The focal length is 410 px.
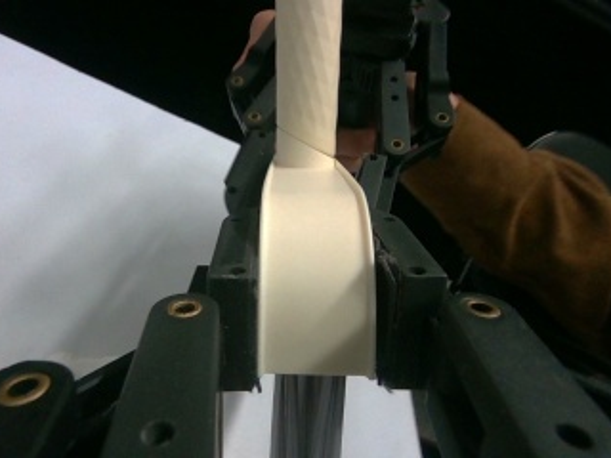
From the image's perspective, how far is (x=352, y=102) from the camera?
0.621 feet

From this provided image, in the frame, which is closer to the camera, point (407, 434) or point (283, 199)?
point (283, 199)

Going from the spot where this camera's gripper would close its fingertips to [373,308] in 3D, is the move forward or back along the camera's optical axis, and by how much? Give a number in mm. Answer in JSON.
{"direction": "back", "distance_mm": 28}

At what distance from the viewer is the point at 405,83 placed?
7.07 inches

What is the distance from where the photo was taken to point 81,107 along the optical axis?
377 millimetres

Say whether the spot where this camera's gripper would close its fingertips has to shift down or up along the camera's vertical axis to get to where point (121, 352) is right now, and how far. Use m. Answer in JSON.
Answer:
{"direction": "down", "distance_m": 0.058}

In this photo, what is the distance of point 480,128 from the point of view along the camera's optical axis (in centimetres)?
27.7

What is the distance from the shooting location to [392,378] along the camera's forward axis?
0.084 meters

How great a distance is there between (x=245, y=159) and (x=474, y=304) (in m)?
0.105

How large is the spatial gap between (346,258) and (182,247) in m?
0.228

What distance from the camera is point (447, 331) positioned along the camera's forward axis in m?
0.072

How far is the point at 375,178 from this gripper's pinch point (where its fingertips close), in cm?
6.0

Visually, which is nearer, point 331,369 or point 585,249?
point 331,369

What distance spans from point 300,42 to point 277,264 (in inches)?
2.05

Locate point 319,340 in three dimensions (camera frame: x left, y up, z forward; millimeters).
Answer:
(-3, -23, 84)

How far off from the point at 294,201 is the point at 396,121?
0.093 m

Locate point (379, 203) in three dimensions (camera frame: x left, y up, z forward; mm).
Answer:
(-28, 10, 162)

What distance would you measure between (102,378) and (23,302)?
181mm

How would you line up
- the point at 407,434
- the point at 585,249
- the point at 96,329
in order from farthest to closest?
the point at 585,249 → the point at 407,434 → the point at 96,329

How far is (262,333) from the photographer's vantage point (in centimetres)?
8.3

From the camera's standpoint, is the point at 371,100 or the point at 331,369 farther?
the point at 371,100

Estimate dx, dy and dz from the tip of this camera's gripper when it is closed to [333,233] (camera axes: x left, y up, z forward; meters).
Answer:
(-0.006, 0.005, -0.023)

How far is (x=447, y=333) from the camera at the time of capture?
7.2 cm

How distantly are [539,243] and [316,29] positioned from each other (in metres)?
0.267

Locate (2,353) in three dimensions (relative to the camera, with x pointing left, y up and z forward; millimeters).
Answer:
(142, -59, 180)

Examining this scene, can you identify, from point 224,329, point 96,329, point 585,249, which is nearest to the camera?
point 224,329

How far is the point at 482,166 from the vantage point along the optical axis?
281 millimetres
